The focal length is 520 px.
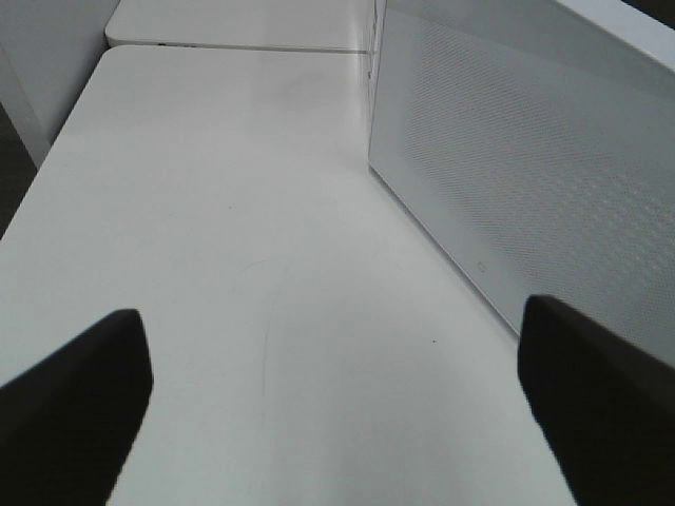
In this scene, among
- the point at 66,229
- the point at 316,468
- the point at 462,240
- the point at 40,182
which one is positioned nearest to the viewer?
the point at 316,468

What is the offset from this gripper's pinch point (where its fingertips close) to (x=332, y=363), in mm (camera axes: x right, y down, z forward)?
(-2, 75, 294)

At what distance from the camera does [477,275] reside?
0.453 metres

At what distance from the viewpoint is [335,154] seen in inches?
23.12

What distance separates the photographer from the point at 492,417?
38.9 cm

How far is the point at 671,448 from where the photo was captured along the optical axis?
7.4 centimetres

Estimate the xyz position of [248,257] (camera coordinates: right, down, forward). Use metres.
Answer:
(-0.081, 0.026, 0.484)

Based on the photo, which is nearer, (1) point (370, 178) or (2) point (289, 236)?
(2) point (289, 236)

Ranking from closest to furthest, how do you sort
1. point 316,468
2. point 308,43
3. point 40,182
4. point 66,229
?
point 316,468
point 66,229
point 40,182
point 308,43

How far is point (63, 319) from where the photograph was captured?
0.435 m

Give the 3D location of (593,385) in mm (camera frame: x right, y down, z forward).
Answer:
(46, 28, 94)

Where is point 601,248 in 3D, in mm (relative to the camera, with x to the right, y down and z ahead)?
(162, 11, 319)

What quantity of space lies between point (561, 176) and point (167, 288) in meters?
0.329

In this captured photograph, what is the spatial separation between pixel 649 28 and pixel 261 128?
0.427 m

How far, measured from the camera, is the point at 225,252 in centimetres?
48.8

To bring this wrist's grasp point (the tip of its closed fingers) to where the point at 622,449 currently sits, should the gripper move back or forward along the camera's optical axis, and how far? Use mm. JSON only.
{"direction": "back", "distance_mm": 35}

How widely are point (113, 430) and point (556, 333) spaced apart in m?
0.090

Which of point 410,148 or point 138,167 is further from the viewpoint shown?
point 138,167

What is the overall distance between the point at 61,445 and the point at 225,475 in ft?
1.003

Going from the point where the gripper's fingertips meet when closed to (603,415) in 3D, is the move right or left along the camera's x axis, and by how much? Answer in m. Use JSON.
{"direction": "right", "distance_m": 0.047}

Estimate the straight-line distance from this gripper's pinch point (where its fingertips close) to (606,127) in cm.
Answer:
24.0

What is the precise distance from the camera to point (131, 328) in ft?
0.362

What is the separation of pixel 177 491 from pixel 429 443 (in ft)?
0.577

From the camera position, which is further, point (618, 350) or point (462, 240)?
point (462, 240)

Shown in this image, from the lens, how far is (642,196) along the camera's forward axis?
28.3 centimetres

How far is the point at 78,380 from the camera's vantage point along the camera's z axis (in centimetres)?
9.0

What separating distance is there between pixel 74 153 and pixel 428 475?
0.484m
